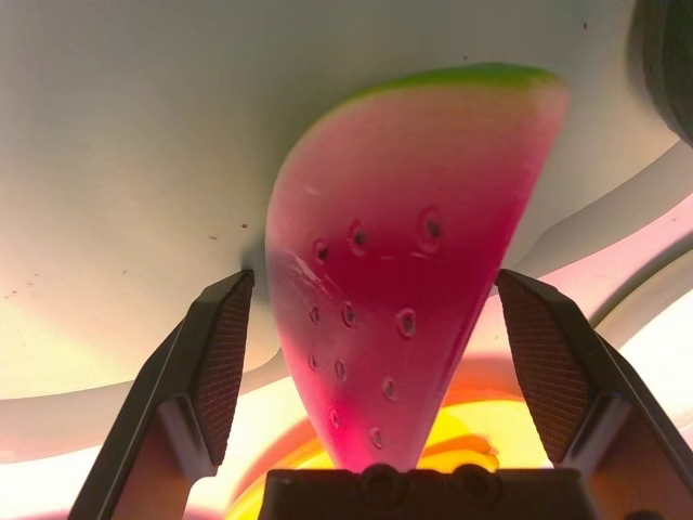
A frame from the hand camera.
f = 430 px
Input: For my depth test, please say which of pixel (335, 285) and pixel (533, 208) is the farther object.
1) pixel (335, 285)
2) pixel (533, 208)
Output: 2) pixel (533, 208)
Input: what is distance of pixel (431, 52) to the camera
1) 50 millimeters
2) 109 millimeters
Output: 2) 109 millimeters
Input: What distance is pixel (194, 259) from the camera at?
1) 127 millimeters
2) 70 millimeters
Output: 1) 127 millimeters
